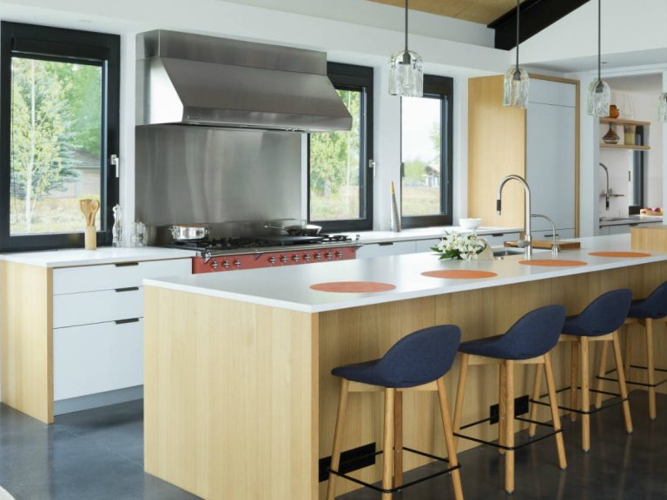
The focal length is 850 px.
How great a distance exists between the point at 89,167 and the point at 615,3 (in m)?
4.57

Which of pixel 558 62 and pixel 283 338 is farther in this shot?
pixel 558 62

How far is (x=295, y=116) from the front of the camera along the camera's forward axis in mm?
6177

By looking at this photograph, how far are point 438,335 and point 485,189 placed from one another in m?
5.32

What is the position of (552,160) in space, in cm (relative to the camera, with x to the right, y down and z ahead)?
(219, -90, 838)

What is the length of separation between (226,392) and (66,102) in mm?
2997

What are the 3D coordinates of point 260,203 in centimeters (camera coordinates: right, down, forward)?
(-58, -37, 673)

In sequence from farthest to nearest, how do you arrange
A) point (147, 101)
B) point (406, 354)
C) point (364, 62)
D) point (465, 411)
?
point (364, 62) → point (147, 101) → point (465, 411) → point (406, 354)

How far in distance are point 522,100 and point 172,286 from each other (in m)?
2.10

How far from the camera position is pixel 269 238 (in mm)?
6593

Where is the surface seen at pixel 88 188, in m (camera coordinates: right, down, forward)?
(-1.68, -0.42, 5.86)

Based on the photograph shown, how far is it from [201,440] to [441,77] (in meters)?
5.34

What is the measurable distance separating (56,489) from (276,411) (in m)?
1.20

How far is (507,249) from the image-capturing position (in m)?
5.40

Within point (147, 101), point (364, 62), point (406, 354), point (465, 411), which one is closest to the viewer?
point (406, 354)

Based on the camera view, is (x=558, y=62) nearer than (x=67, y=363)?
No

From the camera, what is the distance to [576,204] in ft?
28.3

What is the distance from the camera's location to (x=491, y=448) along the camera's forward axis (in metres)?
4.32

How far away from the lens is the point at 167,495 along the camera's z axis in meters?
3.70

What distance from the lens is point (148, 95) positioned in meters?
5.82

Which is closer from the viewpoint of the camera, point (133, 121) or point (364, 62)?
point (133, 121)

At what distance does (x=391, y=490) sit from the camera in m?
3.20

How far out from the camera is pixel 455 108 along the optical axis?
8.35 m
